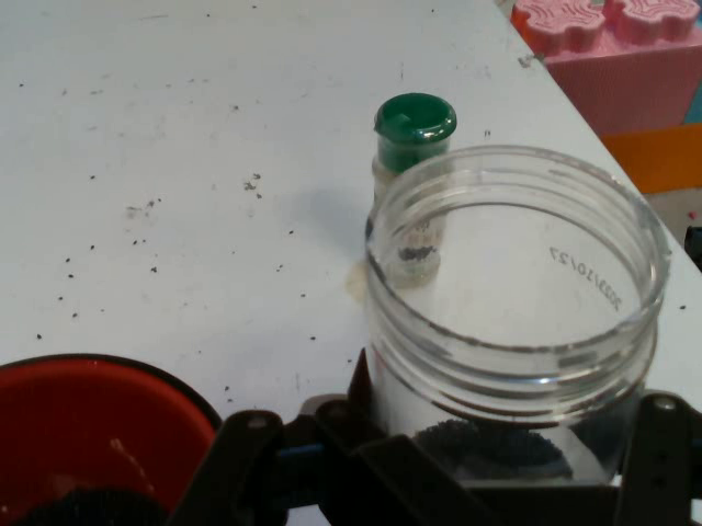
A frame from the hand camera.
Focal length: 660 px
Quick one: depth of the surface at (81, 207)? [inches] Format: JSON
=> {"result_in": 16.5}
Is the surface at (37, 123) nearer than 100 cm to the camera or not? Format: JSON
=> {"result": true}
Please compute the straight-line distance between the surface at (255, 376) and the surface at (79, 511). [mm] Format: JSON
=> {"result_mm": 95}
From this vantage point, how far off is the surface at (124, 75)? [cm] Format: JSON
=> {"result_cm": 52.7}
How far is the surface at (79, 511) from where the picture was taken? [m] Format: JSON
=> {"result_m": 0.277}
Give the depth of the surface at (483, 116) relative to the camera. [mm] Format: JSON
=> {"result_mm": 472}
